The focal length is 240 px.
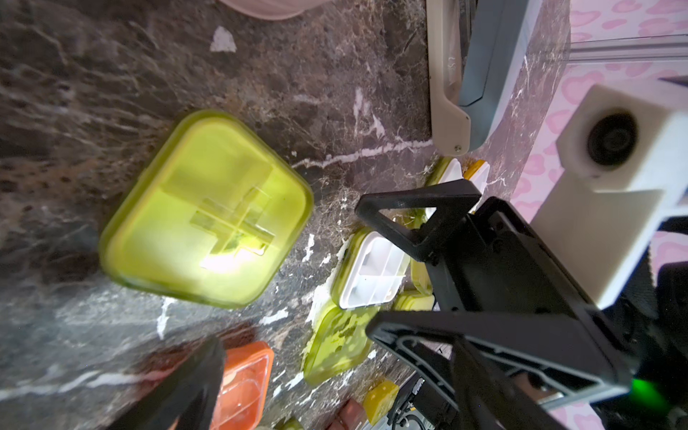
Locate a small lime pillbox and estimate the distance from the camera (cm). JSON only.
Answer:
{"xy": [208, 212], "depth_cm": 9.6}

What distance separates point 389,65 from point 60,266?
0.632 feet

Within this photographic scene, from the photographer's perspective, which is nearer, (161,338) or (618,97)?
(618,97)

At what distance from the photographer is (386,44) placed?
0.514ft

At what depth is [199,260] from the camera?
98 millimetres

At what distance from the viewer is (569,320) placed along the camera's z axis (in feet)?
0.311

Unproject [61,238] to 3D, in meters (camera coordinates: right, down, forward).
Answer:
(-0.095, 0.008, 0.083)

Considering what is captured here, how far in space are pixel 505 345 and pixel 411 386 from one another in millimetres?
520

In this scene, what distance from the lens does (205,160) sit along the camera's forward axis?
9.0 centimetres

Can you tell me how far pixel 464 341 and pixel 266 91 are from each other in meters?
0.131

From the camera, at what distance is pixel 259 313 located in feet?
0.517

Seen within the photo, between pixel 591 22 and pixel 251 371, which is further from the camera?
pixel 591 22

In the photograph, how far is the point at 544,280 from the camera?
0.361ft

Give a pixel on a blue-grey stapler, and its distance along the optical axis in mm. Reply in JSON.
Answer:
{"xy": [480, 67], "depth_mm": 171}

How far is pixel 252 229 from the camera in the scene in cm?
11.1

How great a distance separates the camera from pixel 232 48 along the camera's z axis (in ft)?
0.327

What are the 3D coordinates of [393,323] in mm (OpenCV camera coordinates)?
(23, 40, 95)

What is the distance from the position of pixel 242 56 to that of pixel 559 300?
0.167 m

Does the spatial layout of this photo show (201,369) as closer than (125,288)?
Yes
